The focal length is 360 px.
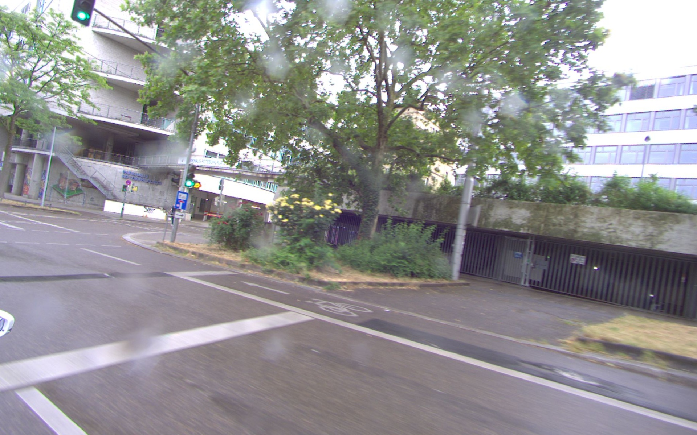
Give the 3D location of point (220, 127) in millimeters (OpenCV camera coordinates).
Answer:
(-6629, -4925, 18355)

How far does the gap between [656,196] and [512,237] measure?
6.04 metres

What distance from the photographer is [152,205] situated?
125 ft

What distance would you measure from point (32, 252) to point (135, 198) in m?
32.4

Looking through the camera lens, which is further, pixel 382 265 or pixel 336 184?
pixel 336 184

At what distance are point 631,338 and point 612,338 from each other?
1.41ft

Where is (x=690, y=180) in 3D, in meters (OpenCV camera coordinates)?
(38.00, -5.03, 39.95)

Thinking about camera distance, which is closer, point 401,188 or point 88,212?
point 401,188

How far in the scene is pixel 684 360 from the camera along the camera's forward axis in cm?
554

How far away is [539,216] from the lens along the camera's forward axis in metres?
17.2

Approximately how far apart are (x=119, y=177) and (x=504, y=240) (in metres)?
37.1

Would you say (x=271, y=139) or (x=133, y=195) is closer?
(x=271, y=139)

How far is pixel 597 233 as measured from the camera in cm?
1560

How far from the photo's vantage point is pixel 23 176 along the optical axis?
134ft

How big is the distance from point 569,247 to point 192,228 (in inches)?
1105

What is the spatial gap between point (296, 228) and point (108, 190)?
116 feet

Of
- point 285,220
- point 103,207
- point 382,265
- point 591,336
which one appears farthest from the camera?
point 103,207

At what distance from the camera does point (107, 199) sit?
3453 cm

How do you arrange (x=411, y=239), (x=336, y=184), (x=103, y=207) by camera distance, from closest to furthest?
(x=411, y=239)
(x=336, y=184)
(x=103, y=207)

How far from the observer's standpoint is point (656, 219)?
14.5m

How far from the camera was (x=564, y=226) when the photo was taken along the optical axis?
16471mm

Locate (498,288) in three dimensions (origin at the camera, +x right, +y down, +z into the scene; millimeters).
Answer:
(6376, 2537, 15332)

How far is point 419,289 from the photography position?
11521 millimetres
